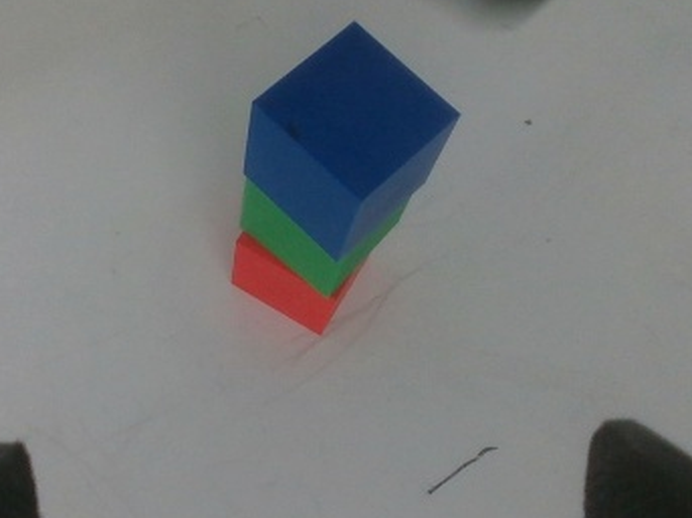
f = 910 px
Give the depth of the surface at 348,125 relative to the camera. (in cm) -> 30.0 centimeters
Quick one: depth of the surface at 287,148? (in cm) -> 30.1 centimeters
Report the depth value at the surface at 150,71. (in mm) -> 497 millimeters
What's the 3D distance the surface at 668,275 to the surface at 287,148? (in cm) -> 25.7 centimeters
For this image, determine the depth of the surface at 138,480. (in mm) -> 395 millimeters
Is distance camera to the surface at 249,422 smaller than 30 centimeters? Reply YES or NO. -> NO
